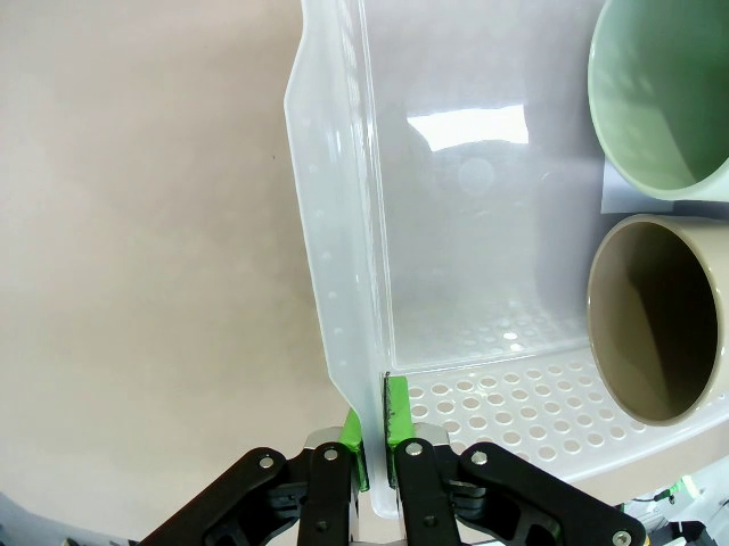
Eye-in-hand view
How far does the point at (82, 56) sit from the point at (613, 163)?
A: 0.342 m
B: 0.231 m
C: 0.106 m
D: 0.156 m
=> B
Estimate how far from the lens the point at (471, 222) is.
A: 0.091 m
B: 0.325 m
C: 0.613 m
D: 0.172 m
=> D
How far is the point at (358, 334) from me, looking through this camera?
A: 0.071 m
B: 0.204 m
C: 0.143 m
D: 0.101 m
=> D
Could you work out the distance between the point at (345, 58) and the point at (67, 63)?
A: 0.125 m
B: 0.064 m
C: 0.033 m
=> A
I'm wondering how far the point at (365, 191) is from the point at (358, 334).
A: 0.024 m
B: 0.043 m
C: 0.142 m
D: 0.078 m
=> D
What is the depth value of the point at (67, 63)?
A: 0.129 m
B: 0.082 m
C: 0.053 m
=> A
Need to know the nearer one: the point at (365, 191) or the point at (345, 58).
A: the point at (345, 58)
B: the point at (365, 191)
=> A
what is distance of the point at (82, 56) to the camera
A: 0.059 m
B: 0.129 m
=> B
